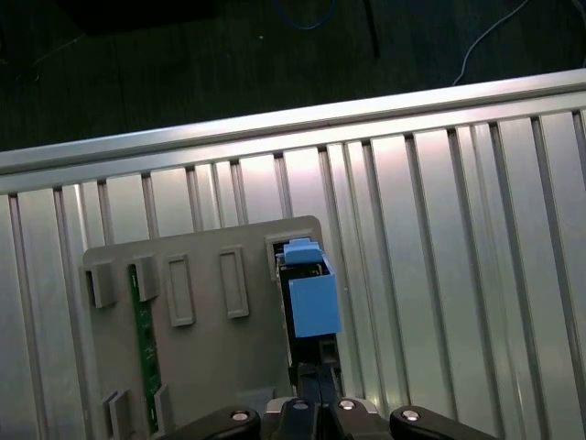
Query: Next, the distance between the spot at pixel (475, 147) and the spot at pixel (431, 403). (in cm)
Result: 23.5
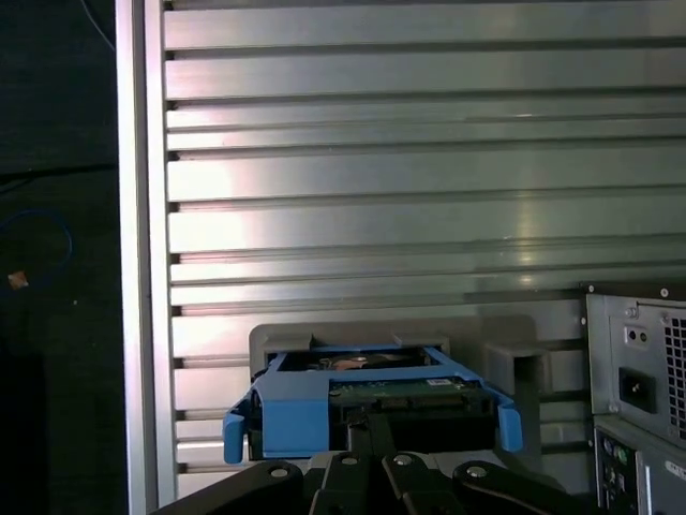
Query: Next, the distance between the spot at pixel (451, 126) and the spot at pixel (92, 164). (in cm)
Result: 111.0
